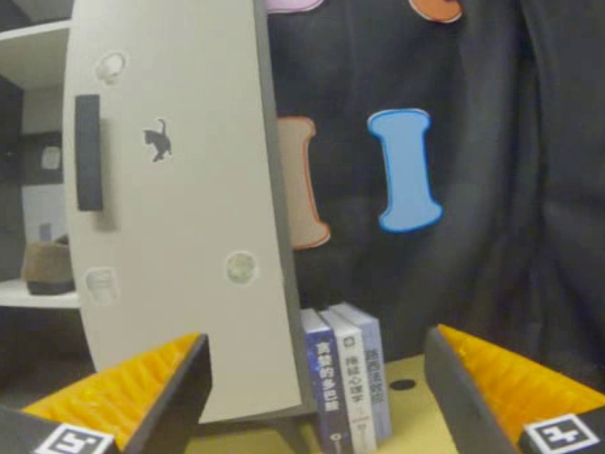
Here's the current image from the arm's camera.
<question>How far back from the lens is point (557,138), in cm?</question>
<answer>Approximately 95.1 centimeters.</answer>
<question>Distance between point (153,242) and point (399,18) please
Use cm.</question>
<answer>Approximately 85.2 centimeters.</answer>
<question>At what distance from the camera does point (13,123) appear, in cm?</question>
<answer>Close to 67.9 centimeters.</answer>
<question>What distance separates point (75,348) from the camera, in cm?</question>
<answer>I'd say 72.1 centimeters.</answer>
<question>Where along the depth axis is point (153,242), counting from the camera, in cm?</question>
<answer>About 47.5 centimeters.</answer>
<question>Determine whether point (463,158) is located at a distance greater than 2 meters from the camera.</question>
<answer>No</answer>
